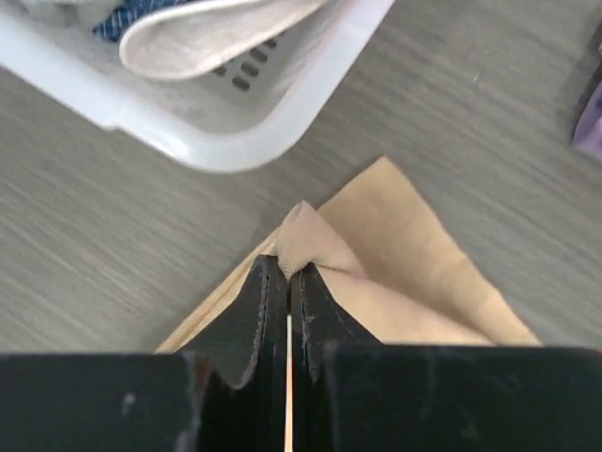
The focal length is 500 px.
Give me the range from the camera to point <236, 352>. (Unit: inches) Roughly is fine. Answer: around 3 inches
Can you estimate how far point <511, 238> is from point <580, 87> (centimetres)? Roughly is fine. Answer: around 10 centimetres
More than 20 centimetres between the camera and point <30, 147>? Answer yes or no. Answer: yes
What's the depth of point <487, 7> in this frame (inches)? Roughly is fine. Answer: around 11 inches
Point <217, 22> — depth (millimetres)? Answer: around 212 millimetres
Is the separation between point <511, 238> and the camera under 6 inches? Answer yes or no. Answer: no
